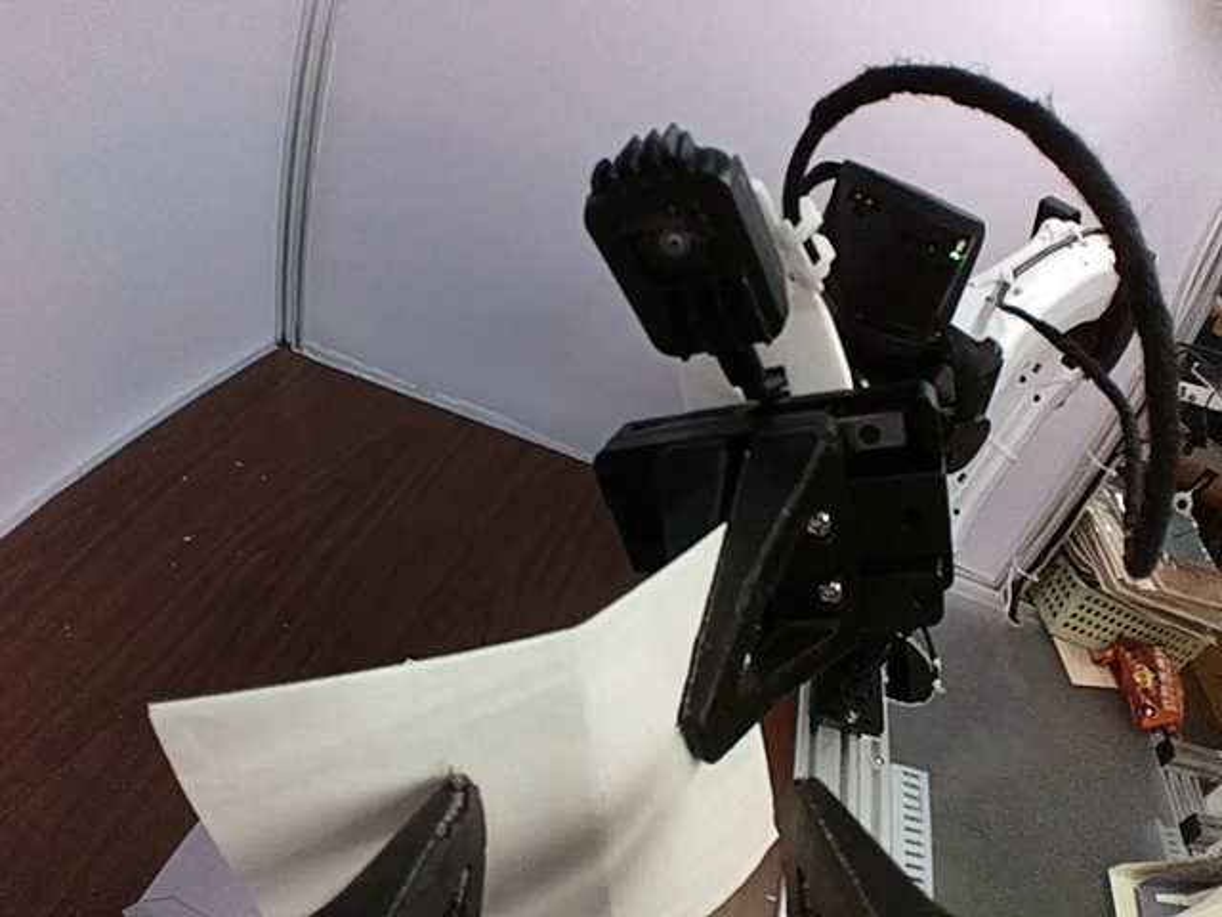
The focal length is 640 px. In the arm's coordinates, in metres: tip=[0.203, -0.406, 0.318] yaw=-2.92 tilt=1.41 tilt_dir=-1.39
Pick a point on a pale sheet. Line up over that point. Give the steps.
Pale sheet: pixel (302, 774)
Where the gripper would land: (618, 838)
Error right in the image ~ -0.050 m
Error up in the image ~ -0.008 m (as if seen from straight overhead; perspective puts the point's pixel above the landing spot)
Image right, in the arm's axes = (cos(yaw), sin(yaw)) = (cos(-2.92), sin(-2.92)) = (-0.976, -0.220)
Image up, in the arm's axes = (-sin(yaw), cos(yaw)) = (0.220, -0.976)
Move = error right * image right + error up * image up = -0.050 * (-0.976, -0.220) + (-0.008) * (0.220, -0.976) = (0.047, 0.019) m
Goal = tip + move = (0.203, -0.406) + (0.047, 0.019) = (0.250, -0.387) m
Length of the move = sqrt(0.047**2 + 0.019**2) = 0.051 m
Lined up already (within 0.02 m)? 0.051 >= 0.02, so no
